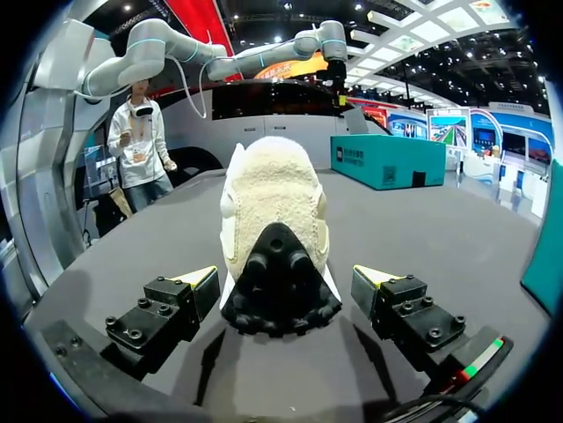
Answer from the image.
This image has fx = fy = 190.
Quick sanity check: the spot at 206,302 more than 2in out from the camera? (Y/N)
Y
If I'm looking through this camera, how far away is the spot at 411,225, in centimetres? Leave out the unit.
24.3
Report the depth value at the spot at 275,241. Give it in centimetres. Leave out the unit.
8.5
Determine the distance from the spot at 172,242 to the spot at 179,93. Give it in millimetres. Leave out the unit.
2957
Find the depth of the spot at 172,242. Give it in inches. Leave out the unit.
9.3
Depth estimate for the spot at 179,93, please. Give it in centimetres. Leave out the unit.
215.8
